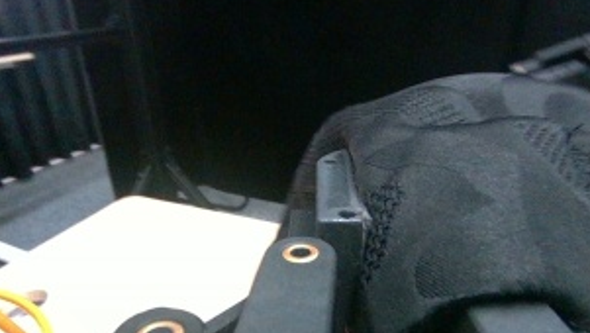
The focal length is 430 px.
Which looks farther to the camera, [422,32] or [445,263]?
[422,32]

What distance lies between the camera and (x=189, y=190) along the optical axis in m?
1.65

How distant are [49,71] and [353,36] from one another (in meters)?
1.73

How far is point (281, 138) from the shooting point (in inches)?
62.06

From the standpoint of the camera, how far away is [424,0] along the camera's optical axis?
3.888 feet

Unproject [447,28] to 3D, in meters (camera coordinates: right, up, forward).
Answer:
(0.434, 0.392, 1.185)

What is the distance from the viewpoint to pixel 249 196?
1760 mm

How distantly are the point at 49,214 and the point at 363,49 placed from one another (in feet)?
5.05

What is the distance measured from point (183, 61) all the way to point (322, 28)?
1.884ft

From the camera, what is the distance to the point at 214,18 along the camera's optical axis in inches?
58.82

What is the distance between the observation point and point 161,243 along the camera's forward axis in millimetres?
579

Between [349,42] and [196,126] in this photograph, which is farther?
[196,126]

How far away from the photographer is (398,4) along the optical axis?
1218 millimetres

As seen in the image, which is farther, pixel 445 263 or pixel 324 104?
pixel 324 104

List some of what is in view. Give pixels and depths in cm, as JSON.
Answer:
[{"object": "fabric", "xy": [494, 194], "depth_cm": 7.0}]

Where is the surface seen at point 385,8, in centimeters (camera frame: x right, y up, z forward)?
(26.6, 46.3, 124.0)

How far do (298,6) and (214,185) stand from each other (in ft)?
2.69

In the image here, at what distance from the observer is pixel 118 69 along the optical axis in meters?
1.51
